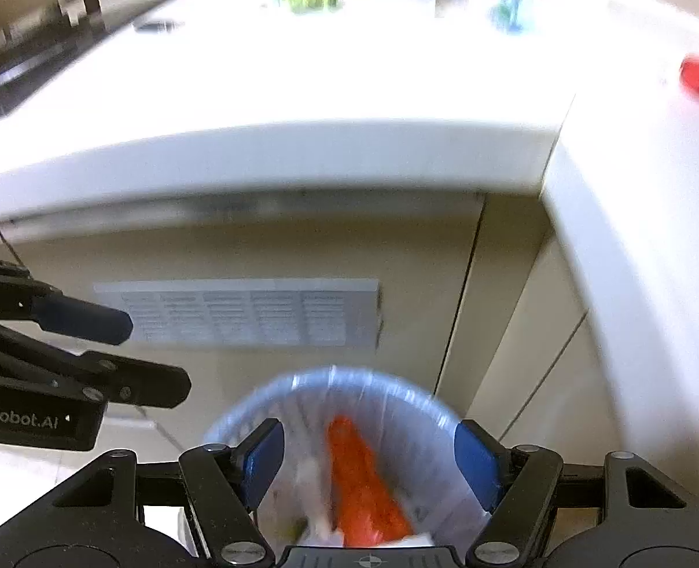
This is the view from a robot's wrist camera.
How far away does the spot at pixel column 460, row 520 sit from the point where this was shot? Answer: 0.304 m
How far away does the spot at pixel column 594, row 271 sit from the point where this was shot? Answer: 0.146 m
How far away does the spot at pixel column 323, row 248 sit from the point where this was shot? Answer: 0.273 m
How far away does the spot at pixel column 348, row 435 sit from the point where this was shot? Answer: 0.390 m
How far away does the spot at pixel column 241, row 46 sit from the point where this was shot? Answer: 0.261 m
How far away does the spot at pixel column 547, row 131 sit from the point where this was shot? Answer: 0.175 m
